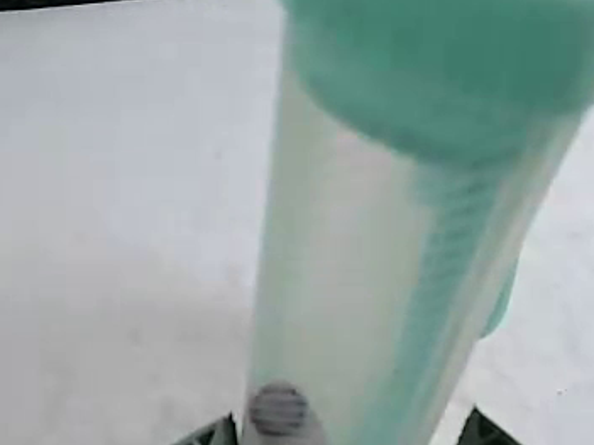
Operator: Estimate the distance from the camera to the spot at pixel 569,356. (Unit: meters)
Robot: I'd say 0.283 m.
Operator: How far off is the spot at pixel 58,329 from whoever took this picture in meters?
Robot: It's roughly 0.287 m from the lens.
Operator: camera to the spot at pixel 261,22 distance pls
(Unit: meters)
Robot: 0.431 m.
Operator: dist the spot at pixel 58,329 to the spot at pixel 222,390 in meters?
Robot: About 0.069 m apart.
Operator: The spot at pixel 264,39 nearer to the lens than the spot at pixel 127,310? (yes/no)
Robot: No.
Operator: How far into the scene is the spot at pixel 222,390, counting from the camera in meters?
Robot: It's 0.270 m away.
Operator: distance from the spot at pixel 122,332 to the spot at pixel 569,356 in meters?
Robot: Straight line: 0.168 m.
